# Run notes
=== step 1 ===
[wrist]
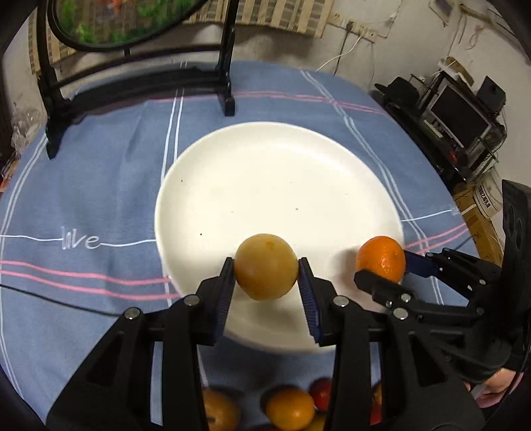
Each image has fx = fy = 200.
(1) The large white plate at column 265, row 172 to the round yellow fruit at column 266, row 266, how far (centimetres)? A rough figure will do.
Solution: 15 cm
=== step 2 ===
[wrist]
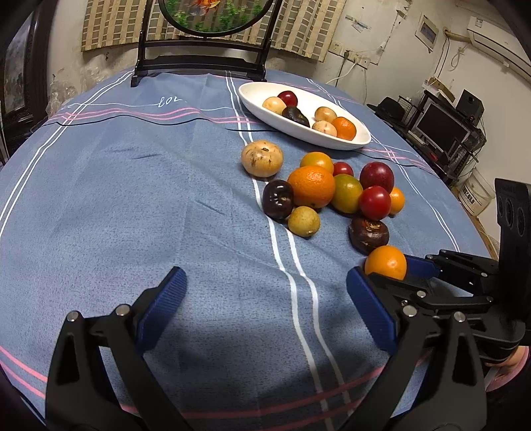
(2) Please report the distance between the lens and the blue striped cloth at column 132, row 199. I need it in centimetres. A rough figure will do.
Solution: 14 cm
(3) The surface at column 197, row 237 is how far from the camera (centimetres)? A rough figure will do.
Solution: 14 cm
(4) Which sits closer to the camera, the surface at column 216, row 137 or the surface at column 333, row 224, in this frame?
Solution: the surface at column 333, row 224
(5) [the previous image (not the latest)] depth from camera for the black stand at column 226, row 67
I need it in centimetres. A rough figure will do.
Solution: 28 cm
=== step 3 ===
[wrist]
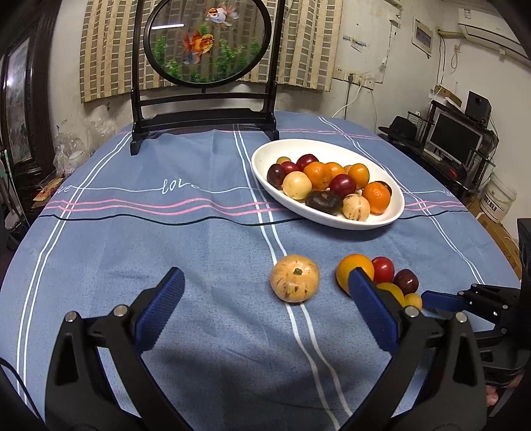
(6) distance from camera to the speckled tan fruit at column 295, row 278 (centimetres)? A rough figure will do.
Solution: 16 cm
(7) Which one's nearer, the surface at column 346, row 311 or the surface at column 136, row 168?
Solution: the surface at column 346, row 311
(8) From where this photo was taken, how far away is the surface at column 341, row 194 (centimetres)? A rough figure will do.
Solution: 27 cm
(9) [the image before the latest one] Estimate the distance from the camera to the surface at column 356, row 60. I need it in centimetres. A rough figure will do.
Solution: 100 cm
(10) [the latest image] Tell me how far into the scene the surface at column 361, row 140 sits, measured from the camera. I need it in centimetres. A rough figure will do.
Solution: 53 cm
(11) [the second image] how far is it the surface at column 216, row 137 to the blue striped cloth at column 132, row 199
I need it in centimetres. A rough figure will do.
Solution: 13 cm
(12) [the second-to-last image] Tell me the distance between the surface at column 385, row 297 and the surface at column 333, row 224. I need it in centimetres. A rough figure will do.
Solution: 11 cm
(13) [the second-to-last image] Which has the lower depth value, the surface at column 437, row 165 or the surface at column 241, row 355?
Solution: the surface at column 241, row 355
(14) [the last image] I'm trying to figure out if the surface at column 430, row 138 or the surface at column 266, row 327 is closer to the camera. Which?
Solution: the surface at column 266, row 327
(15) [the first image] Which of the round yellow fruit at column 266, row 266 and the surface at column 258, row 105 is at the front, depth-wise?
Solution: the round yellow fruit at column 266, row 266
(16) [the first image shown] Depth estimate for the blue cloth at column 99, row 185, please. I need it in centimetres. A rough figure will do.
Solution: 18 cm
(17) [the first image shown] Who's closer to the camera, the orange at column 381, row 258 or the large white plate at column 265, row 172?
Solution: the orange
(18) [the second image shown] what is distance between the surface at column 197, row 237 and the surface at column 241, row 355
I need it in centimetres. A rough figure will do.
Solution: 8 cm
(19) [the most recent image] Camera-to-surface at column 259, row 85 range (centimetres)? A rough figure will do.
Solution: 98 cm
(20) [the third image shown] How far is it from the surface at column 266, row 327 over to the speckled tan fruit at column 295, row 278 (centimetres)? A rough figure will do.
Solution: 5 cm
